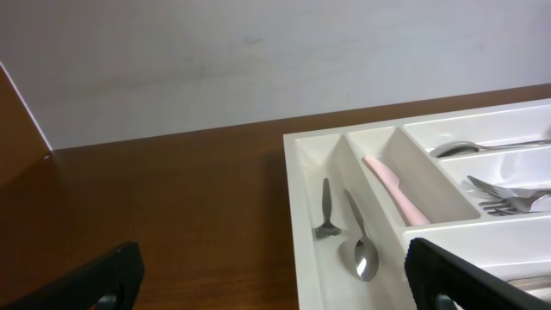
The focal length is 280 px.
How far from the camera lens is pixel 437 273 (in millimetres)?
78

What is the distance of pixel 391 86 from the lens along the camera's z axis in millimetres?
586

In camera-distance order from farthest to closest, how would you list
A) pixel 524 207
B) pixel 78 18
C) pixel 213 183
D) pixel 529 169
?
pixel 78 18 > pixel 213 183 > pixel 529 169 > pixel 524 207

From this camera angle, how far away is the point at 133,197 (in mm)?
432

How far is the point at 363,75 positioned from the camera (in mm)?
575

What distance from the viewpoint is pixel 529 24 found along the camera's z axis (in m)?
0.53

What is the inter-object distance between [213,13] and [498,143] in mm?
526

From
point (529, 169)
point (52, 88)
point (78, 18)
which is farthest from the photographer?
point (52, 88)

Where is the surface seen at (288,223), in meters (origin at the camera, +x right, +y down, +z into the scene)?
(0.015, 0.082, 0.341)

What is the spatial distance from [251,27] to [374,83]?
0.897 ft

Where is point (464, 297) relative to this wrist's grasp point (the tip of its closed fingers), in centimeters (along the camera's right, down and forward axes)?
(4.7, 0.1, -2.8)

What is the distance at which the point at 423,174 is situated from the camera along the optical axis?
1.112 feet

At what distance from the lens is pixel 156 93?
0.58m

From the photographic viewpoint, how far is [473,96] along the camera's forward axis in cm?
57.9

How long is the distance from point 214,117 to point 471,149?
471mm

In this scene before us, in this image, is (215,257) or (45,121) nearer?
(215,257)

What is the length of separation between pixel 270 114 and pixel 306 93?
8.9 centimetres

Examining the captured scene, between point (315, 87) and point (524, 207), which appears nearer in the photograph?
point (524, 207)

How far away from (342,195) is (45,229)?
420mm

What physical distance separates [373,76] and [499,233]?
40.5 cm

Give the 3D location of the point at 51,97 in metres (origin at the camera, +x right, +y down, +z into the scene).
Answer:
(-0.471, -0.121, 0.578)

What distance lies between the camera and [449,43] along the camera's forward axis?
0.55 m

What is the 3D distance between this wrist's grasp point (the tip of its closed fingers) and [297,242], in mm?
160

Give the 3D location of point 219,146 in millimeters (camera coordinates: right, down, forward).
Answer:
(-108, -17, 538)

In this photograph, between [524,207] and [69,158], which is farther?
[69,158]

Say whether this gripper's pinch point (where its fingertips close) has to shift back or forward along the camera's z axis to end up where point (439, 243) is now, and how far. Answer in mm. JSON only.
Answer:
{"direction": "forward", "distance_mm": 152}

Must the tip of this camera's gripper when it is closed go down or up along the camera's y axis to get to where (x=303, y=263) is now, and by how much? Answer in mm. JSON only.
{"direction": "down", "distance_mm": 54}
